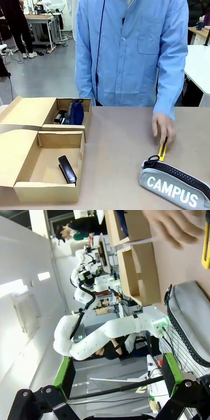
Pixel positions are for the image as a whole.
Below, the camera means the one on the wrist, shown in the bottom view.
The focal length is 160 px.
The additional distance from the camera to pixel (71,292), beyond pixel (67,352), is 5.213 m.
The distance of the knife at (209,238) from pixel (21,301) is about 3.198 m.
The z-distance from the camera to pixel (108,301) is 3.333 m.
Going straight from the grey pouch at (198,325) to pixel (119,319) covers 0.676 m.
